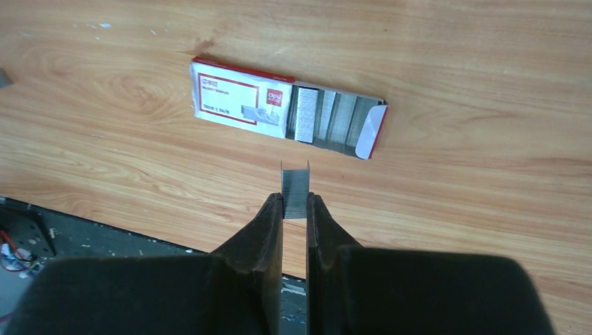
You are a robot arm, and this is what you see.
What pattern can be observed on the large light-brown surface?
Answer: It displays a wood-grain pattern of streaks and wavy lines.
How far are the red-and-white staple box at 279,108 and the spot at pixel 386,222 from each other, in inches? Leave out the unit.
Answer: 4.6
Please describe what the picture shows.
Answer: A dark two-fingered gripper holds a small grey piece above a wood-grain surface, on which lies a partly open red-and-white box containing grey, strip-like items.
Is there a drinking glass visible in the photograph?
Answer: No, there is not.
